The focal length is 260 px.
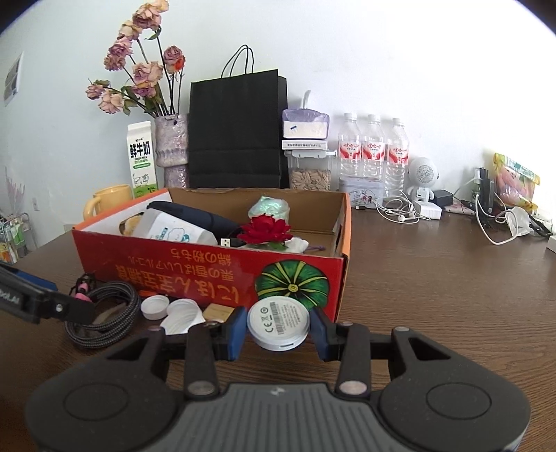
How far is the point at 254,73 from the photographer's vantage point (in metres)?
0.519

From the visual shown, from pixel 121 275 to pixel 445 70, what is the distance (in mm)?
864

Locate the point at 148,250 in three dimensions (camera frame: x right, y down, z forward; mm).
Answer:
(-123, -1, 223)

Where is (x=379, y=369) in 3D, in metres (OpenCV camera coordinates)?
(0.076, 0.089, 0.170)

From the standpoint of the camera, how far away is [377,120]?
22.44 inches

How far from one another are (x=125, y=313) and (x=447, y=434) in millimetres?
245

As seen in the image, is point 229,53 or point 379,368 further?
point 229,53

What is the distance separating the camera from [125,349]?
0.071 m

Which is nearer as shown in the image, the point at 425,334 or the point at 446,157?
the point at 425,334

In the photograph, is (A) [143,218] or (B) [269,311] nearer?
(B) [269,311]

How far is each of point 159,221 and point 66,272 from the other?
220 millimetres

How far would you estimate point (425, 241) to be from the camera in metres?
0.396

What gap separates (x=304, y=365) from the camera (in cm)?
17.9

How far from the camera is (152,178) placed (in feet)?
2.133

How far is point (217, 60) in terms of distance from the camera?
0.605 metres

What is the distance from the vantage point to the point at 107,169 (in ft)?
2.770

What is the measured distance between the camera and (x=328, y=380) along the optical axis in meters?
0.166

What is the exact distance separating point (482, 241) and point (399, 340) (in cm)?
48.8

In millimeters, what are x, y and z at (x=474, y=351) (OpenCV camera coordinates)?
(175, 90, 169)

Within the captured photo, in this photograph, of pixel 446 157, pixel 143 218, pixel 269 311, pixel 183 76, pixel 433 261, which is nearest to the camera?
pixel 269 311

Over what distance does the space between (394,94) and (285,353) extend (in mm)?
686

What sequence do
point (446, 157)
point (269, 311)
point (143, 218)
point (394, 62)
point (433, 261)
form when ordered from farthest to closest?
point (446, 157)
point (394, 62)
point (433, 261)
point (143, 218)
point (269, 311)

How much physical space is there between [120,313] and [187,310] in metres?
0.079
